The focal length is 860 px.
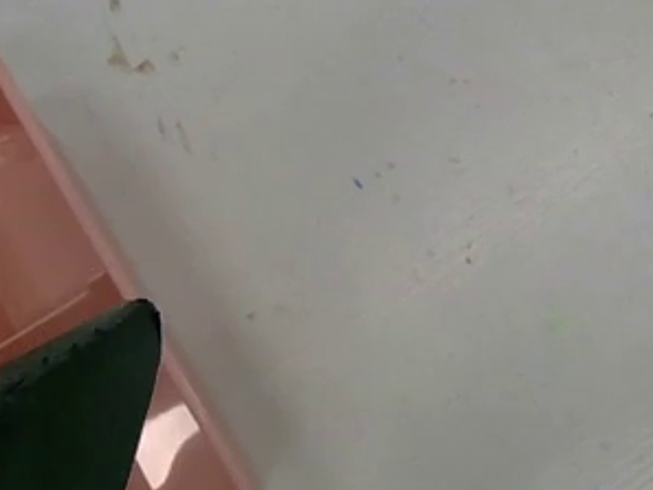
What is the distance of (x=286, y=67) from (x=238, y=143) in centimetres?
4.5

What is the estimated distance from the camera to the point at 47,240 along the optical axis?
411 mm

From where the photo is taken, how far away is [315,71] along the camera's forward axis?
422 millimetres

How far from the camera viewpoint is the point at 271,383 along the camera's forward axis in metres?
0.395

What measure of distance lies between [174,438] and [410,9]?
23.0 cm

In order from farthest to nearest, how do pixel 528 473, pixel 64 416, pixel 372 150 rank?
pixel 372 150 > pixel 528 473 > pixel 64 416

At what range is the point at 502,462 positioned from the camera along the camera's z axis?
381 mm

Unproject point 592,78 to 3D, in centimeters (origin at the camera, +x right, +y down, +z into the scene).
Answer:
(13.3, -8.4, 41.3)

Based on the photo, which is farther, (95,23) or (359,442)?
(95,23)

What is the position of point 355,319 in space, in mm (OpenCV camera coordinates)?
(14, 33, 398)

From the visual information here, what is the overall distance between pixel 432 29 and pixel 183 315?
0.597 feet

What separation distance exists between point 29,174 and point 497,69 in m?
0.227

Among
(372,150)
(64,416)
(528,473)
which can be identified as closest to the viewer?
(64,416)

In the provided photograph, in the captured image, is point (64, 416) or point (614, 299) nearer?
point (64, 416)

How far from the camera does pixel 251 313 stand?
40.1 cm

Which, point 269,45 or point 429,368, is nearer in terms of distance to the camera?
point 429,368

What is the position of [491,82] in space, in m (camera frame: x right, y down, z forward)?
(0.082, -0.081, 0.416)

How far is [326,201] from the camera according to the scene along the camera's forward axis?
409 mm

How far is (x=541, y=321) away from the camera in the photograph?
1.285 feet

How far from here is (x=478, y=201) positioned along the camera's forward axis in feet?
1.327

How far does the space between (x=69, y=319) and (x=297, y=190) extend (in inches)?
4.52

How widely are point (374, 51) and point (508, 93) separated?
0.070 m

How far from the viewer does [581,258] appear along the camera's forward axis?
396 millimetres
